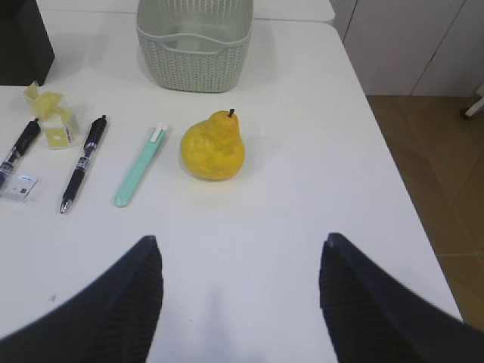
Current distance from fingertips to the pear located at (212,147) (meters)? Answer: 0.282
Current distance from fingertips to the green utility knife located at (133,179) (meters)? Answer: 0.324
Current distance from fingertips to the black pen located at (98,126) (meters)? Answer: 0.393
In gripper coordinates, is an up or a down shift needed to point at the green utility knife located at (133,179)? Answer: down
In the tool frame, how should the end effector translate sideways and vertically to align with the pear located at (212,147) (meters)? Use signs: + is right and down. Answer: (-0.024, 0.072)
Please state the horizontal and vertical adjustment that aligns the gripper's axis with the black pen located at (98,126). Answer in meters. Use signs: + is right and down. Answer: (-0.169, 0.073)
